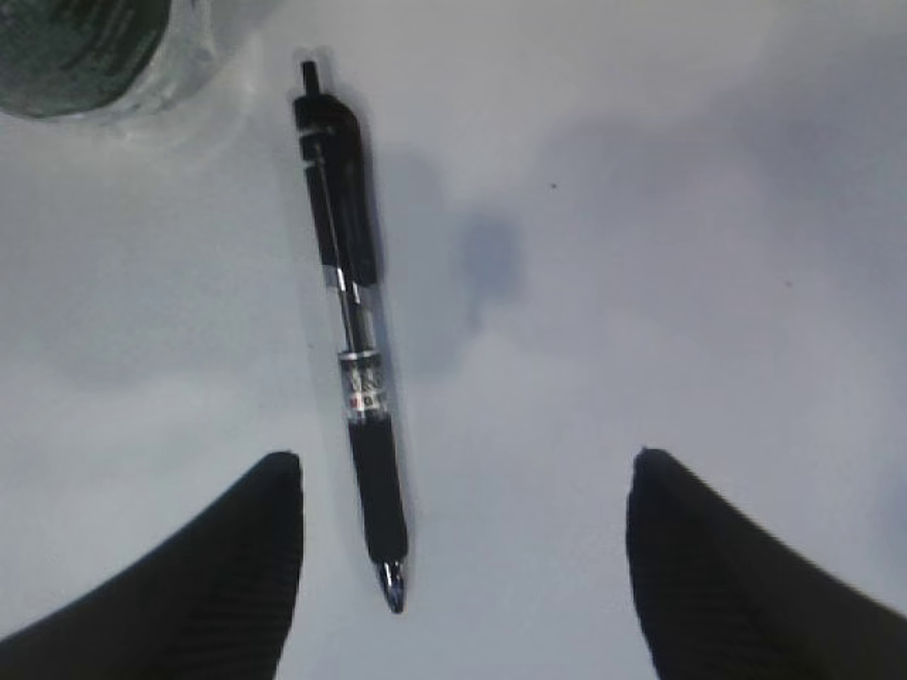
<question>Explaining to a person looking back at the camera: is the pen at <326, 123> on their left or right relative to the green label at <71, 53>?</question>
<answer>left</answer>
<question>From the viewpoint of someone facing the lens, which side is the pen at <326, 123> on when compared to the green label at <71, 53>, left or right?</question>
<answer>left</answer>
